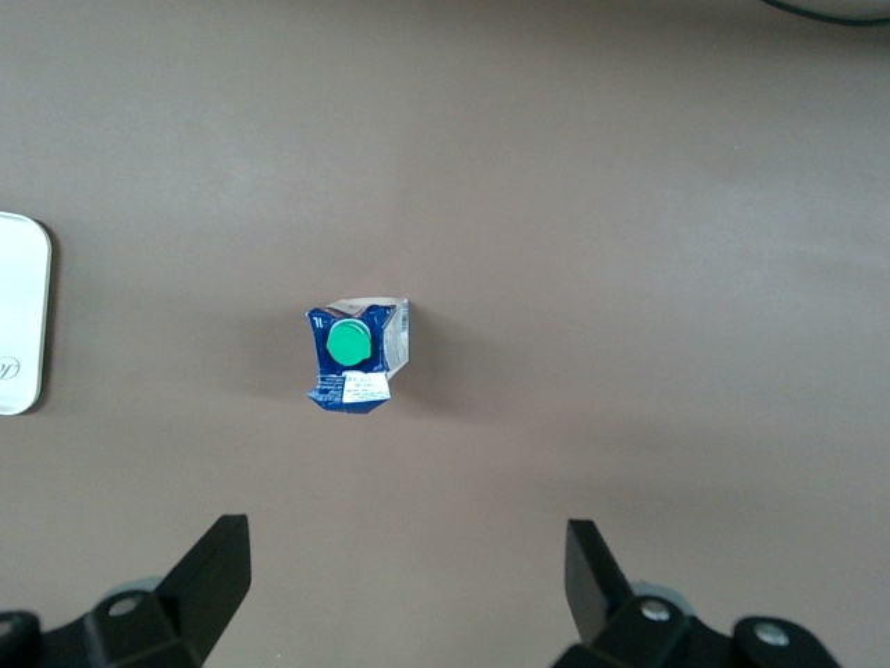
(1) How far ahead of your fingertips is the round green cap at (351, 334), counting only the way the gripper faces in centimeters? No need to be exact. Just the number.
Solution: 24
(2) Measure how far the round green cap at (351, 334) sits above or below the gripper's centerline in the wrist view. Answer in centimeters. No need to be exact.
Solution: 3 up
(3) Checking alignment with the round green cap at (351, 334): does the arm go left or right?
Solution: left
